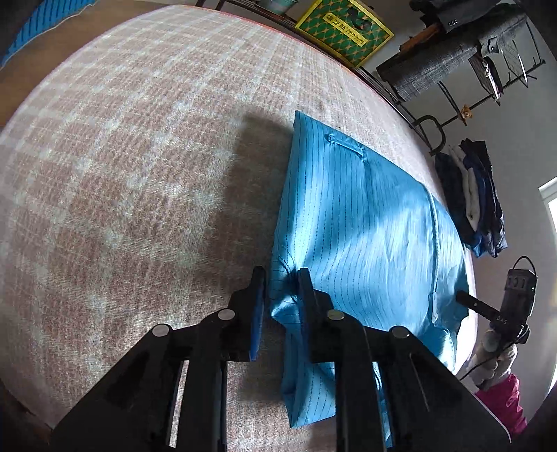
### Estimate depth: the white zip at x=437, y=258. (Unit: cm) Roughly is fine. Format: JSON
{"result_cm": 19}

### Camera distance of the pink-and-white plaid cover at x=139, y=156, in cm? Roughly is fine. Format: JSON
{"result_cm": 12}

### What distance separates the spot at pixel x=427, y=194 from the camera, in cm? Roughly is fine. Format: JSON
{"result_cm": 21}

